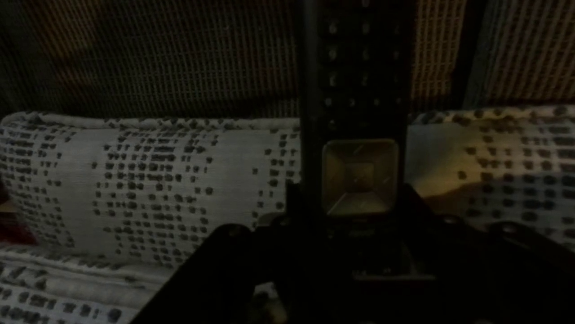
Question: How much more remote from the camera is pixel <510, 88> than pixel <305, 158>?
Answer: approx. 47 mm

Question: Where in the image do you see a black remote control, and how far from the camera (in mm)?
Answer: <359, 175>, 140 mm

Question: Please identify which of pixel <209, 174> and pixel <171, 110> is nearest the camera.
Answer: pixel <209, 174>

